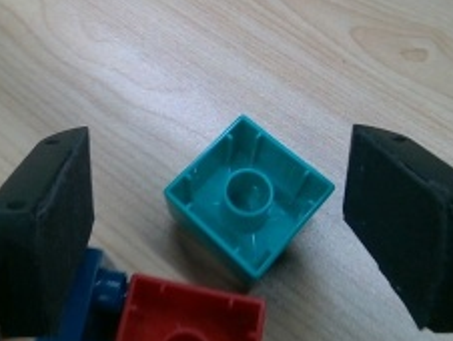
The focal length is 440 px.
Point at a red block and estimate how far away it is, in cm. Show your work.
Location: (189, 333)
Endpoints: (121, 318), (263, 318)
Span in the image = 263 - 121 = 142 px
Real span ~ 3.2 cm
Distance = focal length * real span / span in the image = 440 * 3.2 / 142 = 9.9 cm
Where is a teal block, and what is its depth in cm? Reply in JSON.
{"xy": [249, 207], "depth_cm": 11.5}
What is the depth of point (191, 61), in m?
0.159
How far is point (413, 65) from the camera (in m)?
0.153
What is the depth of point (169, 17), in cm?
17.0
